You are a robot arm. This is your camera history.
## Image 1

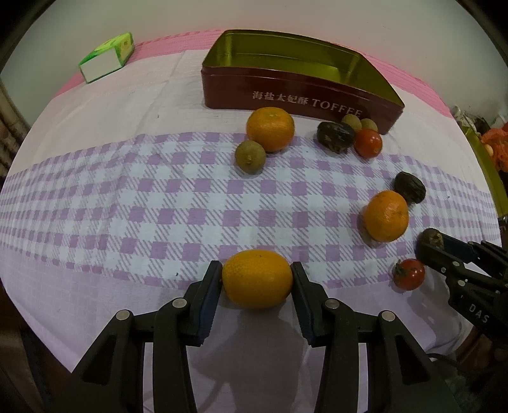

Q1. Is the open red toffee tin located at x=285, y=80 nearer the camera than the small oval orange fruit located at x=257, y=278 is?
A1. no

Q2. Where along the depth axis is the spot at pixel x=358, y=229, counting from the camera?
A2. 0.145 meters

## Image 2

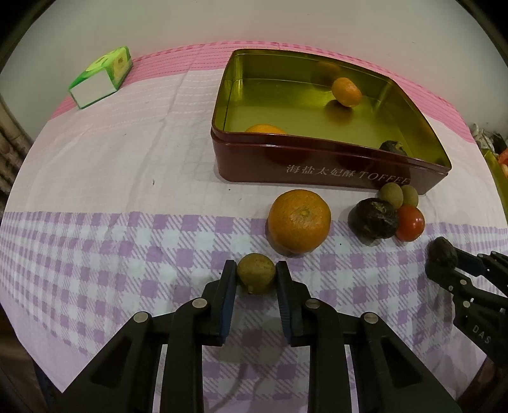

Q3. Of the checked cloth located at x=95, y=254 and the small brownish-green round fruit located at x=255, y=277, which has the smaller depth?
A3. the small brownish-green round fruit

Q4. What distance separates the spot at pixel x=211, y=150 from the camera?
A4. 0.169 meters

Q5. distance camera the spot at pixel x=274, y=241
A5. 0.124 meters

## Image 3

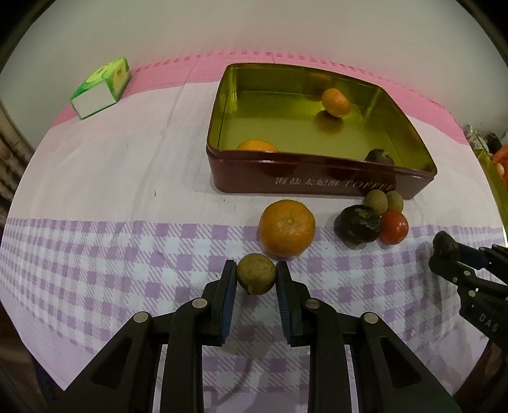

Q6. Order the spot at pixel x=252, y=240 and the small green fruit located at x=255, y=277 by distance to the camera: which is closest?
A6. the small green fruit located at x=255, y=277

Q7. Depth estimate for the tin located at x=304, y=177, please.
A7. 0.150 meters

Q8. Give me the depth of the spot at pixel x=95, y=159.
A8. 0.191 meters

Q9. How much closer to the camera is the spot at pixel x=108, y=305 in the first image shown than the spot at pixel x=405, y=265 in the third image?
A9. 0.040 meters

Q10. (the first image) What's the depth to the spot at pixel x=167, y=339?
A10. 0.053 meters

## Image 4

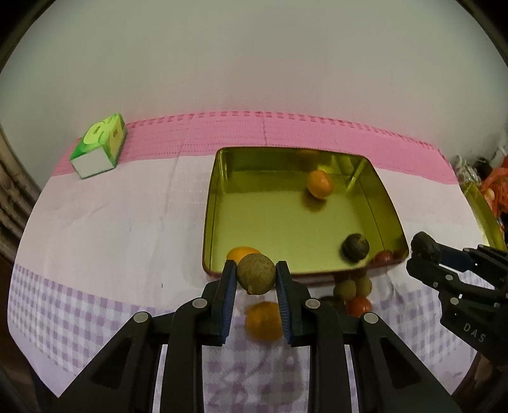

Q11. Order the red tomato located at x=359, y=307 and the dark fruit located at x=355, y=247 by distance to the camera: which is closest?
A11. the red tomato

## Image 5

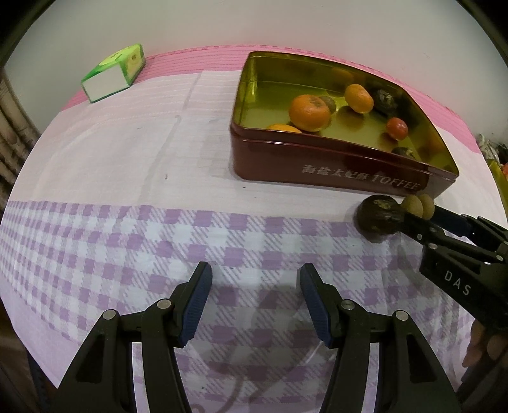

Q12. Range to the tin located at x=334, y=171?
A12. 0.137 meters

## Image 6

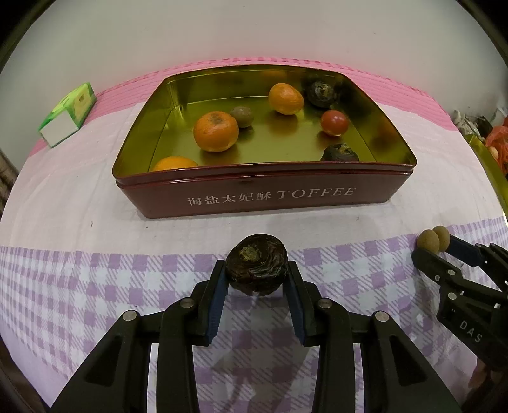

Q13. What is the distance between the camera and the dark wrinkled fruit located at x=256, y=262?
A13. 0.105 meters

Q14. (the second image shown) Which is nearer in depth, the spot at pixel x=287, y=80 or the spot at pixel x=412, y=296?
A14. the spot at pixel x=412, y=296

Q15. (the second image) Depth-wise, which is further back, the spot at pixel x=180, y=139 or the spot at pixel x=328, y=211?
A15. the spot at pixel x=180, y=139

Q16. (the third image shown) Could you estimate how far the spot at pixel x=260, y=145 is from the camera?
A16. 0.154 meters

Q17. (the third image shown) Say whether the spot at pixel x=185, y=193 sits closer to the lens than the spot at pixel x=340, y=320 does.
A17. no

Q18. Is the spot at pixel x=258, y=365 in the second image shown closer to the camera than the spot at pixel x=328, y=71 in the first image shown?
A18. yes

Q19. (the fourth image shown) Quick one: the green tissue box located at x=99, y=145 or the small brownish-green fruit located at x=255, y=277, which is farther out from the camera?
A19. the green tissue box

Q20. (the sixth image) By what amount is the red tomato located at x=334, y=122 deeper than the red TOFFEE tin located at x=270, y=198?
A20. 0.038 meters

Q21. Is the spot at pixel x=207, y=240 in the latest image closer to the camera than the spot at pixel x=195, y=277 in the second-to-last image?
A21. no

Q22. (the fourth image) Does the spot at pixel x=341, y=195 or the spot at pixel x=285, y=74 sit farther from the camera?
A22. the spot at pixel x=285, y=74

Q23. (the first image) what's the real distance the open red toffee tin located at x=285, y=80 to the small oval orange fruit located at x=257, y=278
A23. 0.165 meters

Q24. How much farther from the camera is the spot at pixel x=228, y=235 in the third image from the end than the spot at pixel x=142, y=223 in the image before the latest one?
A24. 0.103 meters

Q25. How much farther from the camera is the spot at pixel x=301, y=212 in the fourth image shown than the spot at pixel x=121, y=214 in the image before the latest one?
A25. 0.123 meters

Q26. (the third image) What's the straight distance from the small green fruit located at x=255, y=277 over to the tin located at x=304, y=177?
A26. 0.087 meters

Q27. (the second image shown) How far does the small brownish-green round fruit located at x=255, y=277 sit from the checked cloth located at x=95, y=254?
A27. 0.140 meters

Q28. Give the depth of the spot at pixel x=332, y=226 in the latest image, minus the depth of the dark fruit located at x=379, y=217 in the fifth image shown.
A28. 0.022 meters

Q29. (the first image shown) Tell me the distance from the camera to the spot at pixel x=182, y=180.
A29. 0.149 meters

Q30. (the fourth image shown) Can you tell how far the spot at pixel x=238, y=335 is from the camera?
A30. 0.175 meters

